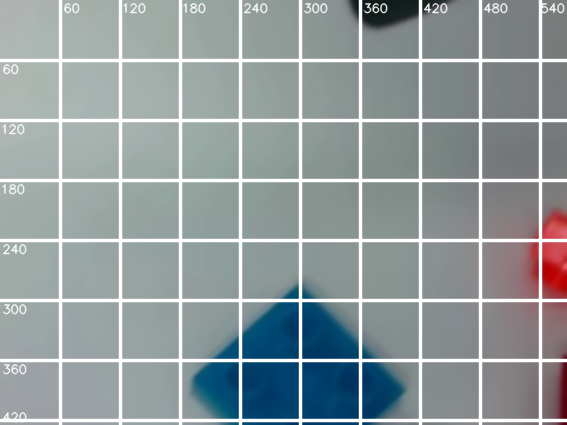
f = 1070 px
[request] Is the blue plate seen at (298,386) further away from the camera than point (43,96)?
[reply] no
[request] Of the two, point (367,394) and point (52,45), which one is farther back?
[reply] point (52,45)
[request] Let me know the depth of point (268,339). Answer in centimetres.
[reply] 22.2 cm
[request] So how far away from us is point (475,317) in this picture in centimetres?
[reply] 23.8 cm
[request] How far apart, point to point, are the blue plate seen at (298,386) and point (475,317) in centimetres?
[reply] 4.5 cm
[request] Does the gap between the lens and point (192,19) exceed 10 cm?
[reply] yes
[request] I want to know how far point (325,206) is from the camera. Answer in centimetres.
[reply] 24.7 cm
